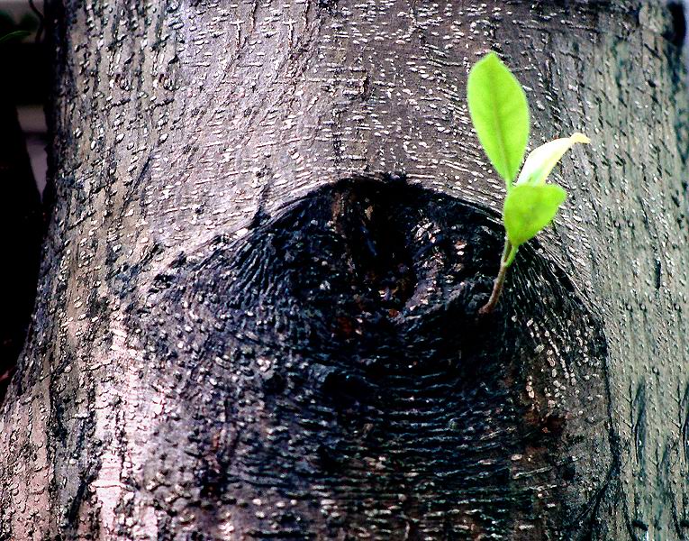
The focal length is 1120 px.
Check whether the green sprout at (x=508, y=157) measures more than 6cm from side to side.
no
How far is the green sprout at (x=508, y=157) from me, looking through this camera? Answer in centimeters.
Approximately 41.3cm.
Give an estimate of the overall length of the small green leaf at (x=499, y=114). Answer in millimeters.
About 49mm.
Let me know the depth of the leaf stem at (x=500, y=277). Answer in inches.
16.8in, roughly.
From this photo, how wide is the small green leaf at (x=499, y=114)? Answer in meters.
Somewhere near 0.021m.
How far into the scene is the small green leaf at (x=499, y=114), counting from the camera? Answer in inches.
About 16.2in from the camera.
